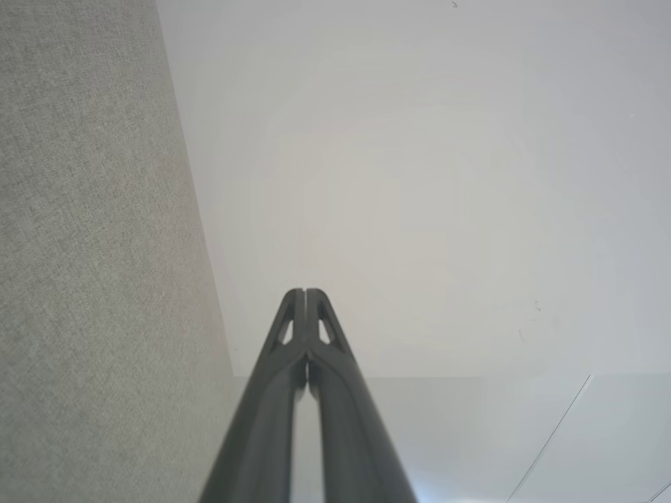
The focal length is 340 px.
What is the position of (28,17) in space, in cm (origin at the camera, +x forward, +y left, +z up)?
(14.5, 14.9, 11.4)

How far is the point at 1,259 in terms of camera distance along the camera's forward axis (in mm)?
135

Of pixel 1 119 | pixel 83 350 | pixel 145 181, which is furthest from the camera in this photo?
pixel 145 181

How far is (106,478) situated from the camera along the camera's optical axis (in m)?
0.21

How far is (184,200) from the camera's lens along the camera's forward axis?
346 millimetres

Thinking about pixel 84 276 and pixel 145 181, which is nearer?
pixel 84 276

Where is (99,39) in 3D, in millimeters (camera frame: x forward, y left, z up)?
(201, 152, 137)

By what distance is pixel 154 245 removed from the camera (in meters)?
0.27

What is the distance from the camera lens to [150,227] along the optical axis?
0.872 ft

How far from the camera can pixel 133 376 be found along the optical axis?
0.784ft

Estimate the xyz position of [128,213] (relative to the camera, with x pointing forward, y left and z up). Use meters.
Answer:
(0.232, 0.147, 0.027)

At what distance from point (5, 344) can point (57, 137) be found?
10.5cm

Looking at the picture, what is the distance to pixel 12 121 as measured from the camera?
0.14m

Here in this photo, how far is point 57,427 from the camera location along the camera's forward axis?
0.553ft

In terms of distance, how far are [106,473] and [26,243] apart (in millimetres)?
160

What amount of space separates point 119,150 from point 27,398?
158mm

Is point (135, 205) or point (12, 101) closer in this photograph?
point (12, 101)

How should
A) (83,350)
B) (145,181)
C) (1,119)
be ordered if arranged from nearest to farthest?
1. (1,119)
2. (83,350)
3. (145,181)

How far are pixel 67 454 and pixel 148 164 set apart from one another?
0.20 m

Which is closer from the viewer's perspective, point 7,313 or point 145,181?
point 7,313

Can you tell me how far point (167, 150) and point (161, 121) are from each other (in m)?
0.03

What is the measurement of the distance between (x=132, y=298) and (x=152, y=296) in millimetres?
30

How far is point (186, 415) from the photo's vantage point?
0.34 meters
